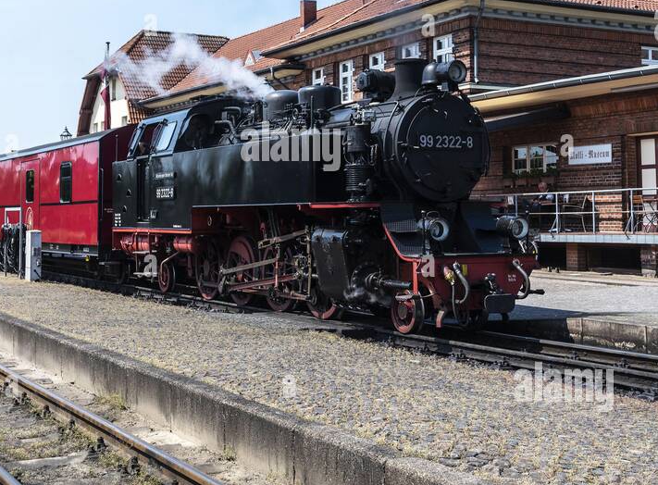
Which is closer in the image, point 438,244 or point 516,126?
point 438,244

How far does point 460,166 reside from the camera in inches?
430

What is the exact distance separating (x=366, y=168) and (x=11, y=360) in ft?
15.0

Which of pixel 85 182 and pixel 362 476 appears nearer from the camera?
pixel 362 476

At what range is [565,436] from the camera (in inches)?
235

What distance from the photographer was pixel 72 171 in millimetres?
18470

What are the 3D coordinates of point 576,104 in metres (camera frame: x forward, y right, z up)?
(19.63, 5.34, 3.00)

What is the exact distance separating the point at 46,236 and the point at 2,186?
12.1 ft

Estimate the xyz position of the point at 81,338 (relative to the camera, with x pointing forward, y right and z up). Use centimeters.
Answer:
(1007, -277, -107)

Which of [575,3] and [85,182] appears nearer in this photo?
[85,182]

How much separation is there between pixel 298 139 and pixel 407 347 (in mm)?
3082

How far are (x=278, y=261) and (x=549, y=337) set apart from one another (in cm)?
369

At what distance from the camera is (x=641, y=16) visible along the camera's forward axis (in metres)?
25.2

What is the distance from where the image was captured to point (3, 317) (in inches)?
430

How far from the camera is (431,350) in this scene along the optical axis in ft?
31.9

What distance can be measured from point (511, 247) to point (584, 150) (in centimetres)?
963

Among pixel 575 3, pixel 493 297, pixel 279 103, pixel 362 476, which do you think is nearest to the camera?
pixel 362 476

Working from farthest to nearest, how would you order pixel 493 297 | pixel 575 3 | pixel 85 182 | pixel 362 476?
pixel 575 3, pixel 85 182, pixel 493 297, pixel 362 476

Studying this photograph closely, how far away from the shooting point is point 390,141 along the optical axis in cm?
1050

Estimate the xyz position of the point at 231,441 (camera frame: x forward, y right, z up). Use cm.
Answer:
(584, -62, -127)

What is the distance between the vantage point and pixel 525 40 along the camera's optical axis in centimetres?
2406

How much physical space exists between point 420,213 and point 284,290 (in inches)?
108

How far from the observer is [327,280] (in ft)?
35.9
